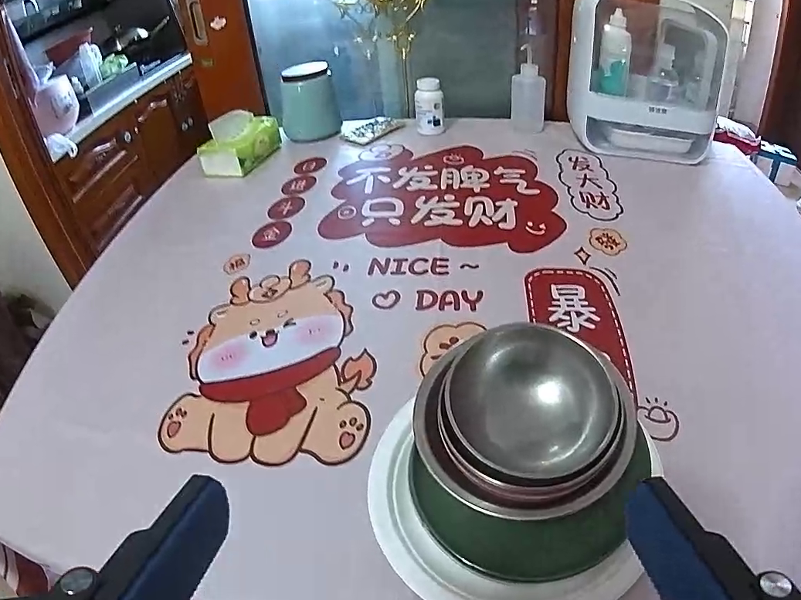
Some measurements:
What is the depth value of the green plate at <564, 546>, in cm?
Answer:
Maybe 27.0 cm.
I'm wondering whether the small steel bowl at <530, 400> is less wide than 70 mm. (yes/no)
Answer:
no
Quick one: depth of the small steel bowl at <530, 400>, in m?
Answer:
The camera is 0.294 m from the small steel bowl at <530, 400>.
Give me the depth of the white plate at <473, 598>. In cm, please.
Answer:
About 28.0 cm from the camera.
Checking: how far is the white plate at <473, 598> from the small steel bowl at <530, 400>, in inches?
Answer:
They're about 5.4 in apart.
